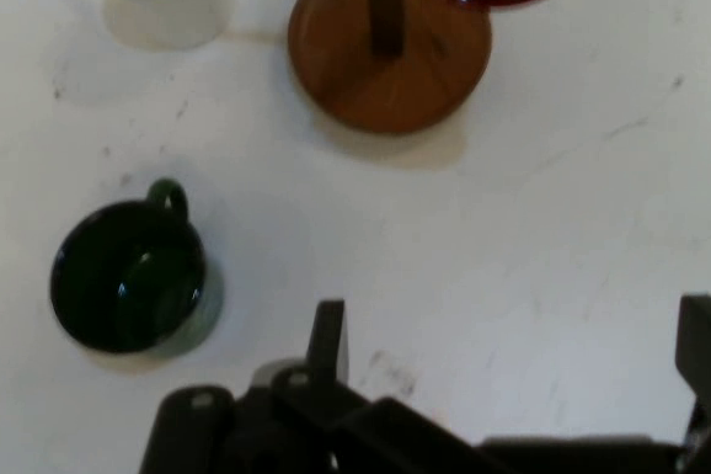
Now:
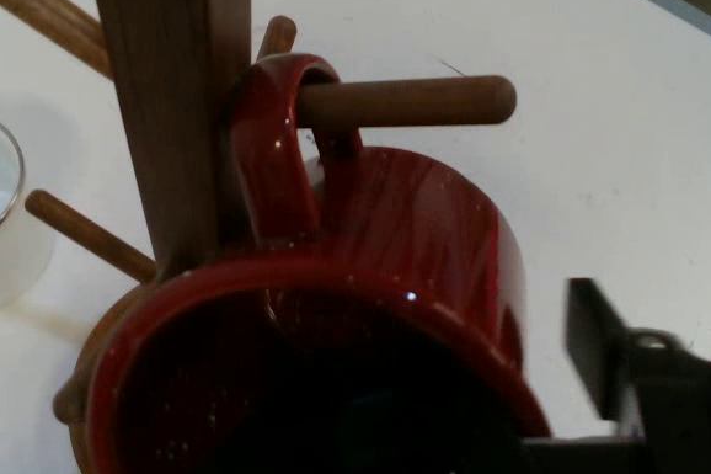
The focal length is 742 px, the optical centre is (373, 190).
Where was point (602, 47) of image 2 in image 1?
out of view
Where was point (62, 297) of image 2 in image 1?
[256, 18]
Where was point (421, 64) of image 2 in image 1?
out of view
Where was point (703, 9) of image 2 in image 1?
out of view
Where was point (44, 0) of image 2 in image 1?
out of view
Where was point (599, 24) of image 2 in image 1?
out of view
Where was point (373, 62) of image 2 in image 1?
out of view
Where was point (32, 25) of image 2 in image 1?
out of view
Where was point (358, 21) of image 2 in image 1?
out of view
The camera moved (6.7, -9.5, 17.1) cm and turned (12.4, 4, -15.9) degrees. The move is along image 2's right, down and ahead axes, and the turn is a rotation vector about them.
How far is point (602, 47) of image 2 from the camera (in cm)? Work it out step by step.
In image 1: out of view, so can't triangulate
Estimated depth ~ 57.6 cm
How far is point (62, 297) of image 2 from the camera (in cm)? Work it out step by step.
In image 1: (256, 18)
Lens distortion: small
Without the rotation = (256, 18) rotated by (-12.4, -4, 15.9) degrees = (236, 147)
Disparity in x = 236 - 62 = 174 px
Pixels from centre = 236 - 373 = -137 px
Depth = (focal length * move right - pixels from centre * move ahead) / disparity = (742 * 6.7 - (-137) * 17.1) / 174 = (4971.4 - (-2342.7)) / 174 = 7314.1 / 174 = 42.0 cm
